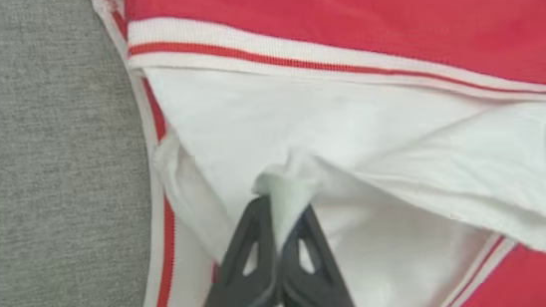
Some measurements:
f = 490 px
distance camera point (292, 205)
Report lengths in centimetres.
9.5 cm.
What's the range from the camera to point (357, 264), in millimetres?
174 mm.
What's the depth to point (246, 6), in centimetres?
18.4 cm.
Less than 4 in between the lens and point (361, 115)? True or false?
False.
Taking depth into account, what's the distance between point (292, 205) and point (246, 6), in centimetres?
11.0 cm.
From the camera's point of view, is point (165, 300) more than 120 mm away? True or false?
True.
